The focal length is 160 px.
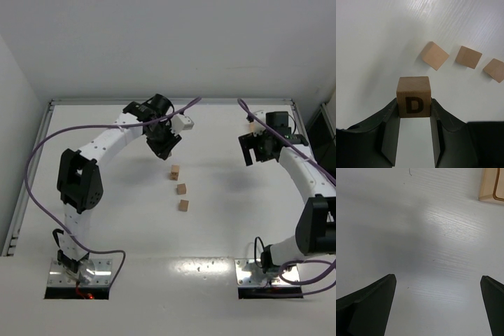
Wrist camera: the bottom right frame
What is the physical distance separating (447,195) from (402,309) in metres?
0.216

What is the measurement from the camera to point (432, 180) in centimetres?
25.3

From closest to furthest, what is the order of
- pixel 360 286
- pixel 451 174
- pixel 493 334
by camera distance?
pixel 493 334 < pixel 451 174 < pixel 360 286

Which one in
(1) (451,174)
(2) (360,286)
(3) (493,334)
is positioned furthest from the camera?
(2) (360,286)

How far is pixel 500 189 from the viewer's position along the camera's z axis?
256 millimetres

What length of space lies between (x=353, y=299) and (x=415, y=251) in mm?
190

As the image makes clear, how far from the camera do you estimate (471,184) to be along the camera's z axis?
0.835 feet

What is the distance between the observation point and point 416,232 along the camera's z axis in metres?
0.271

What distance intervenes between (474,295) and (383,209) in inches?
8.87

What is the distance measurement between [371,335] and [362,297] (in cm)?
2.6

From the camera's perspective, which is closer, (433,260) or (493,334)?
(493,334)

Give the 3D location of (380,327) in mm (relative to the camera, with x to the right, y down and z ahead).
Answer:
(-27, 53, 114)

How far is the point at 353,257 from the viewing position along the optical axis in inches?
10.95

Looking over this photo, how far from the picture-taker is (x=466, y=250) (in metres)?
0.279

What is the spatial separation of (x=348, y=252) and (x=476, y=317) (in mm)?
267

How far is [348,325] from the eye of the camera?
0.076 meters

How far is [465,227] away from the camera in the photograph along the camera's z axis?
0.270m

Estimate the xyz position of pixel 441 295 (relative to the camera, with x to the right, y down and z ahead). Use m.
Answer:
(0.040, 0.081, 0.297)

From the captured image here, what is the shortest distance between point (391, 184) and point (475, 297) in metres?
0.248

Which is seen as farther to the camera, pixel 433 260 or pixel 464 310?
pixel 464 310

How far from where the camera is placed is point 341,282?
0.287 metres

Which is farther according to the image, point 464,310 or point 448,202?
point 464,310

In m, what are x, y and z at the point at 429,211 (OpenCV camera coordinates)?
(0.015, -0.066, 0.263)
